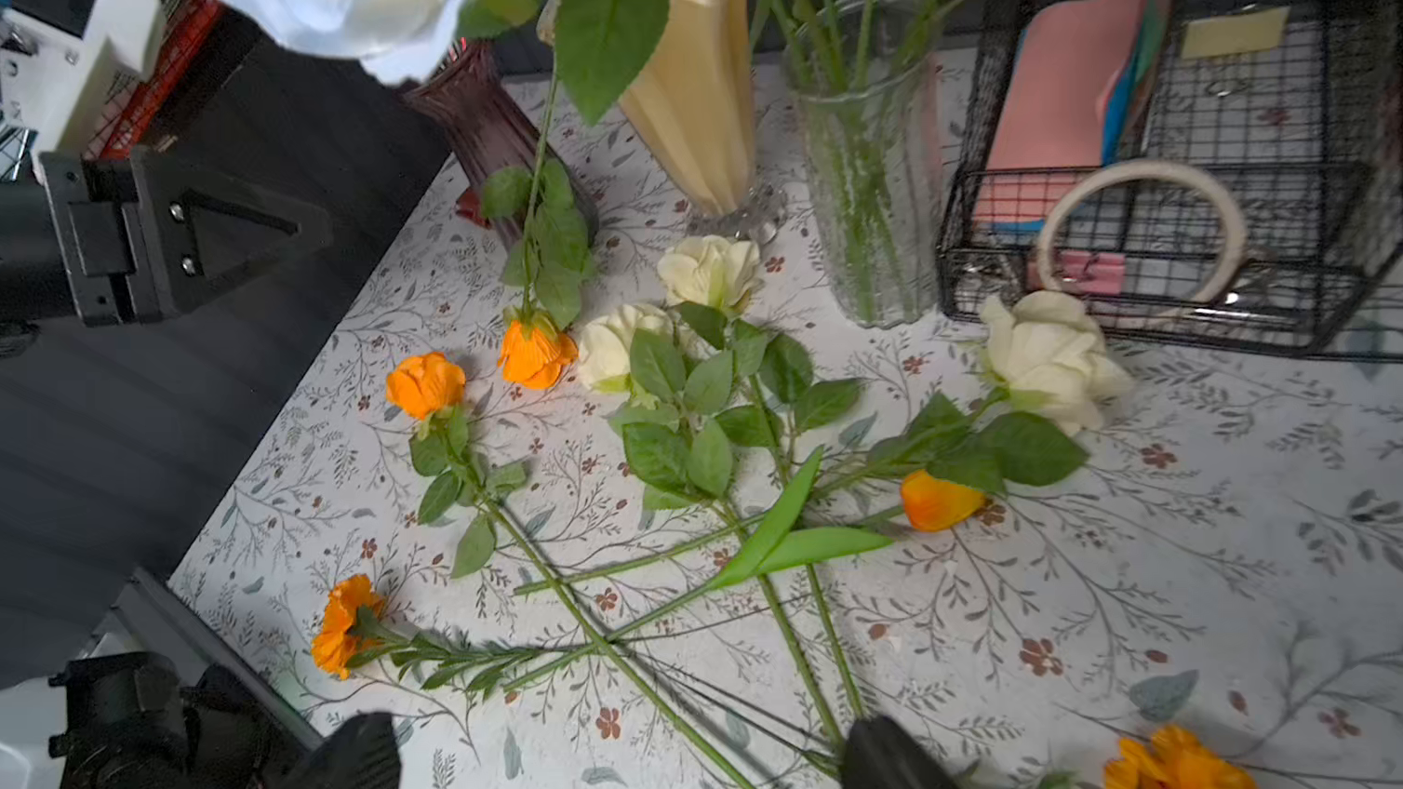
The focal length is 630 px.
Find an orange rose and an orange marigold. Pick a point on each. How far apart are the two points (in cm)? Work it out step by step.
Orange rose: at (425, 384), depth ≈ 56.8 cm
Orange marigold: at (332, 648), depth ≈ 46.8 cm
Offset in the image plane ≈ 18.8 cm
Depth offset = 56.8 − 46.8 = 10.0 cm
Distance = √(offset in the image plane² + depth offset²) = √(18.8² + 10.0²) = 21.3 cm
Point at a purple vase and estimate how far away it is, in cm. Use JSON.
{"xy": [462, 97], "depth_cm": 48.2}
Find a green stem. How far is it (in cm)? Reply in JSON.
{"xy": [500, 515], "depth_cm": 50.5}
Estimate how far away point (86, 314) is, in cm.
24.7
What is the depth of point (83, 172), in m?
0.241
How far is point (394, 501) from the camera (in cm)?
58.1
